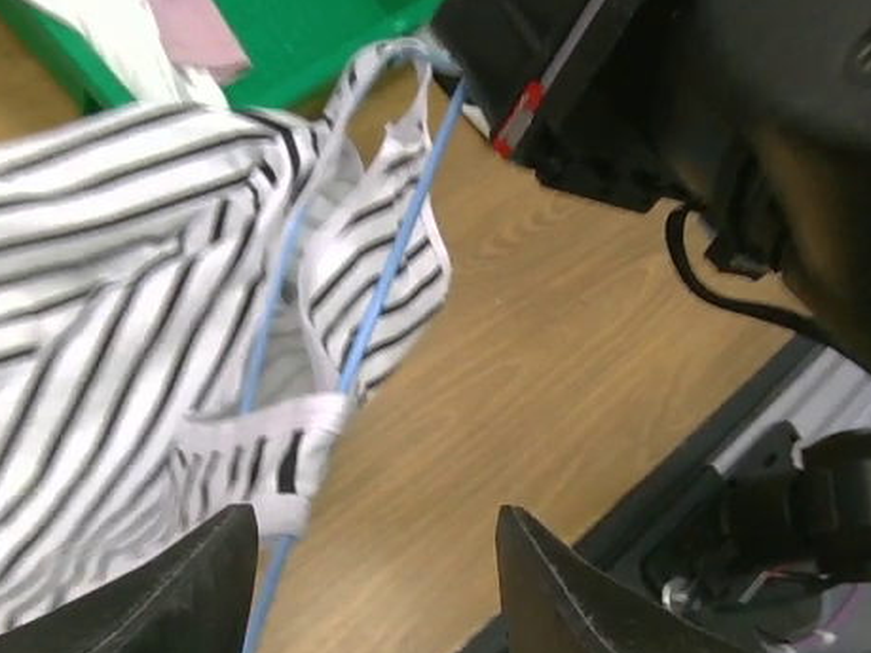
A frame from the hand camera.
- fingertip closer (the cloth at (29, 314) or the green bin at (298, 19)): the cloth
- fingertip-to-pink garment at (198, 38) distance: 38.0cm
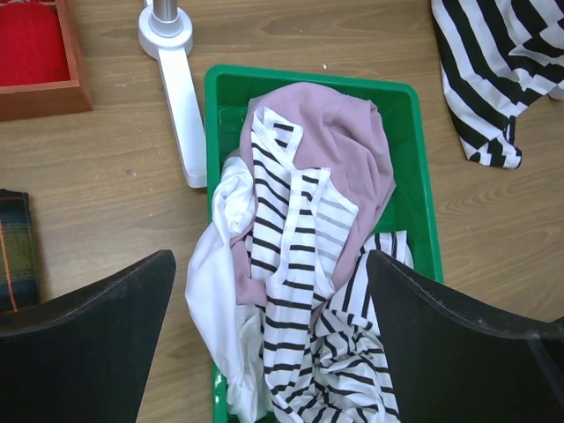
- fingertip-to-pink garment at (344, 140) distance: 25.0cm
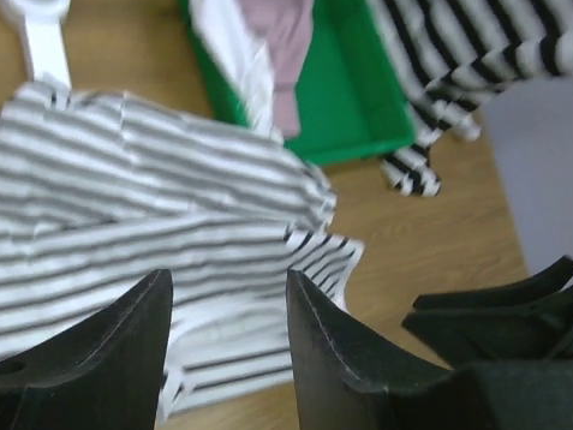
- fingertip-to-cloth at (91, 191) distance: 26.3cm
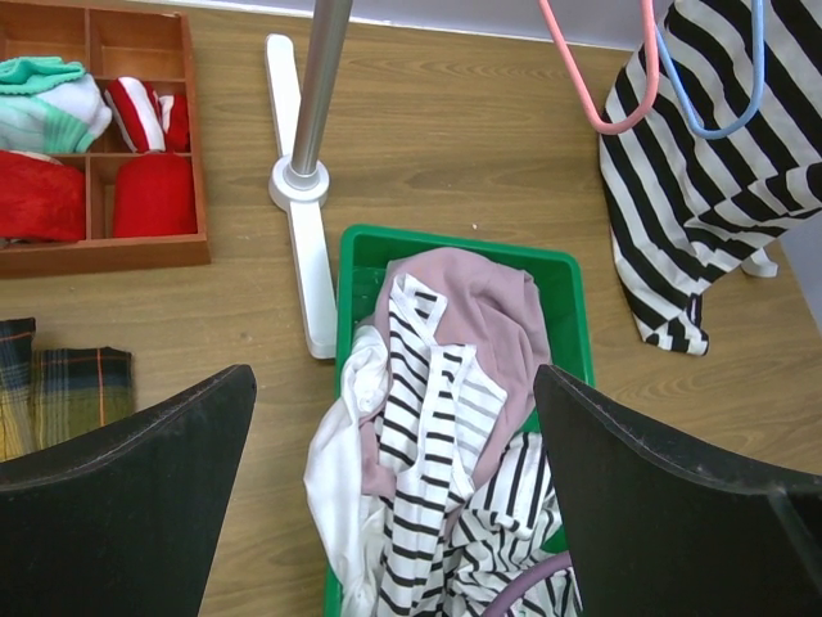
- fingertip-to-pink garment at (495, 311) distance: 33.3cm
